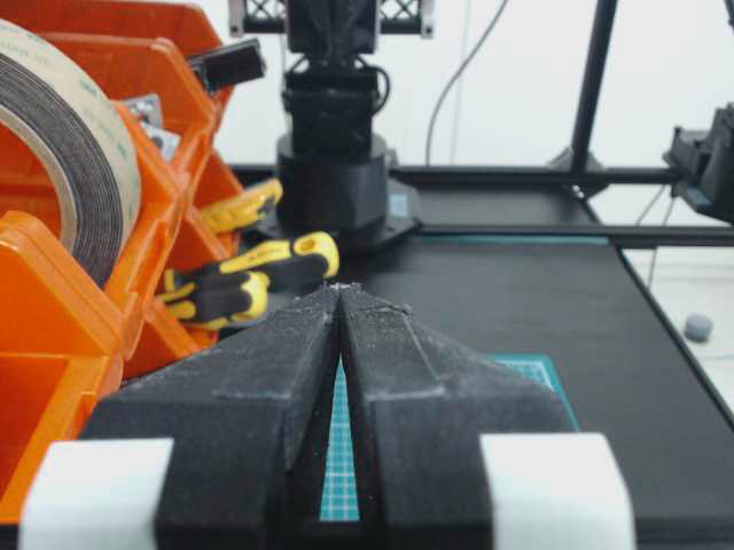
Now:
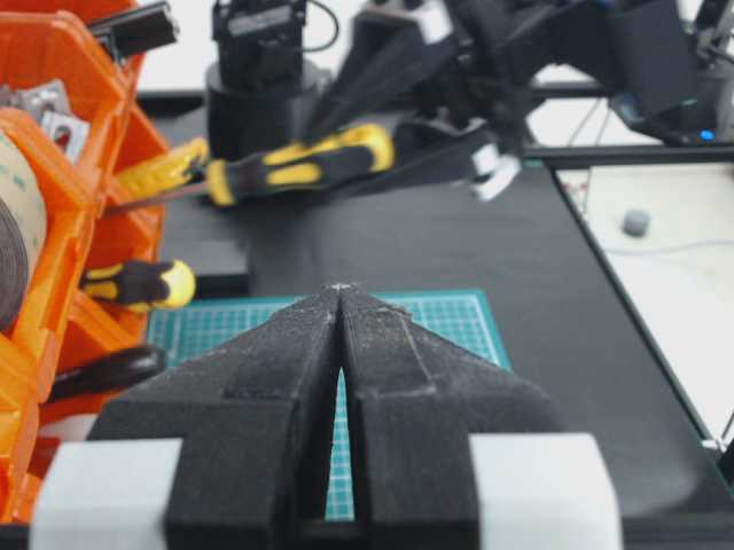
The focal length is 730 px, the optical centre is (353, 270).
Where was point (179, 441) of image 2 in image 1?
on the gripper
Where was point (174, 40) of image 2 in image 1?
[262, 75]
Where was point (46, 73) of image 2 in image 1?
[144, 88]
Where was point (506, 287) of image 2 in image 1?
[574, 354]
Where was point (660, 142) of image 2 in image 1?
[727, 225]
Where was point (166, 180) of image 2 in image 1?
[241, 217]
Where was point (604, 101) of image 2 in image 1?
[669, 188]
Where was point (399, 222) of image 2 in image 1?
[463, 289]
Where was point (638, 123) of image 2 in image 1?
[704, 205]
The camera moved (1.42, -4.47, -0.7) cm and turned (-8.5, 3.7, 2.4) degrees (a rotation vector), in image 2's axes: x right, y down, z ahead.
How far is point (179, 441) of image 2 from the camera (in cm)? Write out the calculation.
Match in image 1: it moves with the camera, so can't triangulate
Depth by eye: about 6.7 cm
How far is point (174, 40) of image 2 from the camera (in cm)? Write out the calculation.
Match in image 1: (262, 75)
Lens distortion: small
Corrected for the turn = (262, 75) rotated by (8.5, -3.7, -2.4) degrees = (196, -44)
Shift in y = -44 - 40 = -84 px
Pixels from centre = -44 - 270 = -314 px
Depth = (focal length * move down - pixels from centre * move ahead) / shift = (730 * (-4.47) - (-314) * (-0.7)) / (-84) = (-3263.1 - 219.8) / (-84) = -3482.9 / (-84) = 41.5 cm
